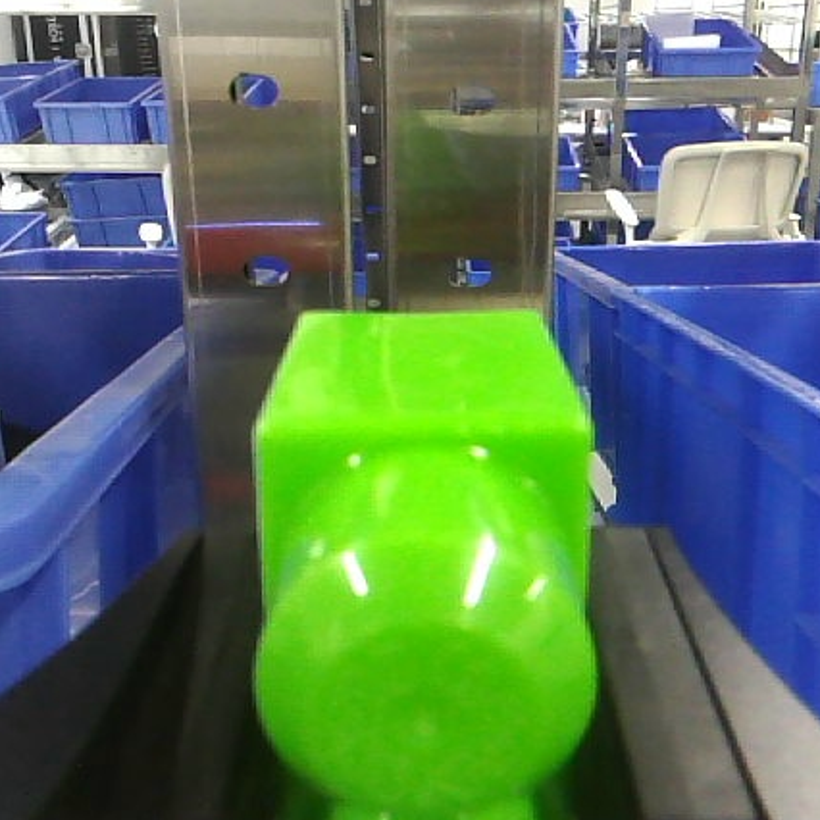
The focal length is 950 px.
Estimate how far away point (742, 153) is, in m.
2.48
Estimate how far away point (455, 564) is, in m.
0.08
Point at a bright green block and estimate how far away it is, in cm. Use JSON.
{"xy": [426, 663], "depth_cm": 7.7}
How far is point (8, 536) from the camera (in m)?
0.20
